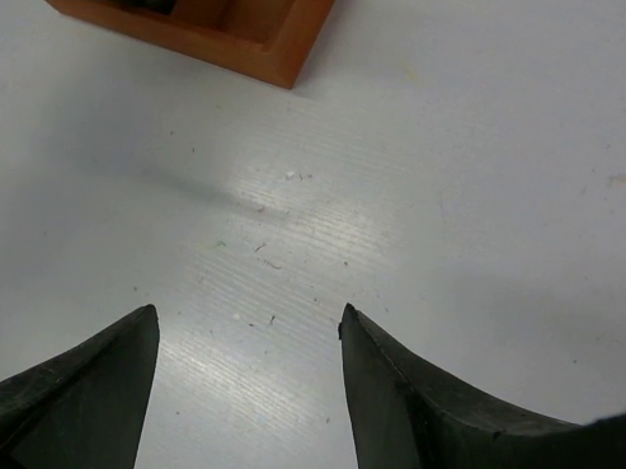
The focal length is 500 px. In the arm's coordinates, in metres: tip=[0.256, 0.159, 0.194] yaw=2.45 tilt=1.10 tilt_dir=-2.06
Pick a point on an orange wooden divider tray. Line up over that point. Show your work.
Orange wooden divider tray: pixel (248, 15)
Where the gripper would land: (369, 338)
Error right in the image ≈ -0.082 m
Error up in the image ≈ 0.248 m
Image right, in the arm's axes = (cos(yaw), sin(yaw)) = (cos(2.45), sin(2.45)) = (-0.770, 0.638)
Image up, in the arm's axes = (-sin(yaw), cos(yaw)) = (-0.638, -0.770)
Move = error right × image right + error up × image up = -0.082 × (-0.770, 0.638) + 0.248 × (-0.638, -0.770) = (-0.095, -0.243) m
New position = tip + move = (0.256, 0.159) + (-0.095, -0.243) = (0.161, -0.084) m
Distance to move = √((-0.095)² + (-0.243)²) = 0.261 m
Lined up before the move (within 0.02 m)? 0.261 ≥ 0.02, so no
